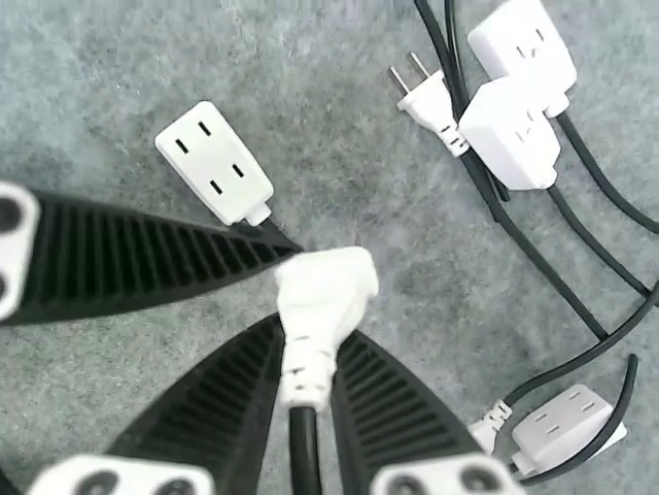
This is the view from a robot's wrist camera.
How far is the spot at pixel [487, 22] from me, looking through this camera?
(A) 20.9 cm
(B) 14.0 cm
(A)
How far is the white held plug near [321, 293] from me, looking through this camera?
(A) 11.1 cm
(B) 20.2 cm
(A)
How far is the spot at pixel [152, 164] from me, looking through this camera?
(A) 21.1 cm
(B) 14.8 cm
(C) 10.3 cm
(A)
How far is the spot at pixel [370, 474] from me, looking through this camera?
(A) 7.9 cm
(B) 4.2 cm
(A)
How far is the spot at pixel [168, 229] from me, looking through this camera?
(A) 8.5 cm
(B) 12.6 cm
(A)
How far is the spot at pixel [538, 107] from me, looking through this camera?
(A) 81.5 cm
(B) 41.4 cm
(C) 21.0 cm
(C)
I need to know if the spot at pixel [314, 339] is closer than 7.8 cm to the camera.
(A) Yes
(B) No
(B)
